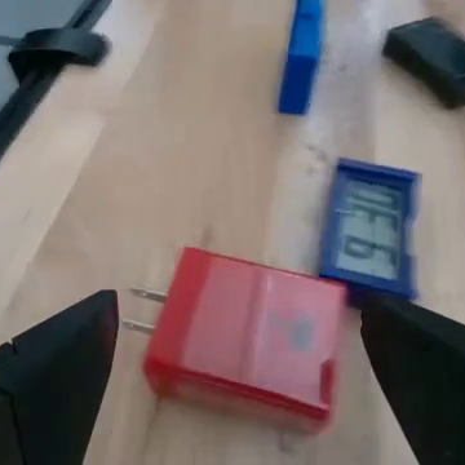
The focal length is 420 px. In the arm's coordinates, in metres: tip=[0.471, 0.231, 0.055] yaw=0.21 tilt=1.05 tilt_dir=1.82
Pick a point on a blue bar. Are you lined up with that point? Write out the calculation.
Blue bar: at (301, 54)
Going straight down, the gripper lands at: (237, 338)
Offset right in the picture ≈ 0.039 m
Offset up in the picture ≈ 0.141 m
Picture right, in the arm's axes = (cos(yaw), sin(yaw)) = (cos(0.21), sin(0.21)) = (0.978, 0.208)
Picture up, in the arm's axes = (-sin(yaw), cos(yaw)) = (-0.208, 0.978)
Move = offset right * picture right + offset up * picture up = 0.039 * (0.978, 0.208) + 0.141 * (-0.208, 0.978) = (0.009, 0.146) m
Target = tip + move = (0.471, 0.231) + (0.009, 0.146) = (0.480, 0.377) m
Length of the move = sqrt(0.009^2 + 0.146^2) = 0.146 m
Lined up (within 0.02 m)? 0.146 >= 0.02, so no
